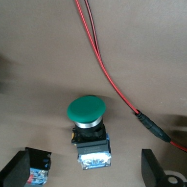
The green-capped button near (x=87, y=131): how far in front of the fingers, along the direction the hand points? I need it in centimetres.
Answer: around 2.6 centimetres
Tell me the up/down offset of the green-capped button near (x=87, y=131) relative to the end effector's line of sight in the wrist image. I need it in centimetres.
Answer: 1.1 centimetres up
